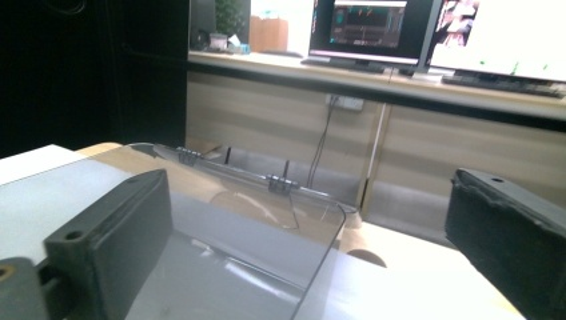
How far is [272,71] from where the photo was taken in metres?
1.141

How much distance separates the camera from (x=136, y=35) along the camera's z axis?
126.1 centimetres

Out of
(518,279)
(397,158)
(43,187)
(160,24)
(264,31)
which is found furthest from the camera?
(264,31)

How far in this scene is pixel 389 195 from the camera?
1794 mm

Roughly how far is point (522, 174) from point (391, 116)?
57.2 centimetres

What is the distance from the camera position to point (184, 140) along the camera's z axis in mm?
1371

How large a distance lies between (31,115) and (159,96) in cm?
50.0

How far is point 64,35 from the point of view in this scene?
3.985 ft

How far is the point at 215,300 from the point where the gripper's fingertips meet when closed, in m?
0.190

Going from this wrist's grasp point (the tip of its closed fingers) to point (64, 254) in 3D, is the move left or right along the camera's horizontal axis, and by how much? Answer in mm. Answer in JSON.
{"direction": "left", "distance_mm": 50}

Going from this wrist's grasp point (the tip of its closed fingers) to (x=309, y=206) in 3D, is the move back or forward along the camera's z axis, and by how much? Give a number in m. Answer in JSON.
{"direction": "forward", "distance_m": 0.130}

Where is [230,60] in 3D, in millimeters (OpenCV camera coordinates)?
(-254, -484, 1415)

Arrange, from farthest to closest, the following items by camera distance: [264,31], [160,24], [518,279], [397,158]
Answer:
[264,31] → [397,158] → [160,24] → [518,279]

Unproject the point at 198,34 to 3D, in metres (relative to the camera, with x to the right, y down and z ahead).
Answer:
(-0.567, -0.848, 1.948)

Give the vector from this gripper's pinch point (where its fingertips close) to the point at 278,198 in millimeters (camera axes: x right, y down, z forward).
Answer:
(-12, 27, 143)

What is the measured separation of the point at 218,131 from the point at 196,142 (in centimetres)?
42.8

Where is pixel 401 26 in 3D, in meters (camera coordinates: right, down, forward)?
(0.596, -0.672, 1.448)

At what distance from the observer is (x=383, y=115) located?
131.5 centimetres

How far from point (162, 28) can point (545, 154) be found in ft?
5.339

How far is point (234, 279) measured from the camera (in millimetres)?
271

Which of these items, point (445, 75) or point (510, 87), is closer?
point (510, 87)

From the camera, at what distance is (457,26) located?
1338 mm

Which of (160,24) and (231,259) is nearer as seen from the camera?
(231,259)

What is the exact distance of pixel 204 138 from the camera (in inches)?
68.65

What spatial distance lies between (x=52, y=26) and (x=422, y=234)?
1931 mm

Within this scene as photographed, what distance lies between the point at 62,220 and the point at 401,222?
155.6 centimetres

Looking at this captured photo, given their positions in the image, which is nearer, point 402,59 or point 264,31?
point 402,59
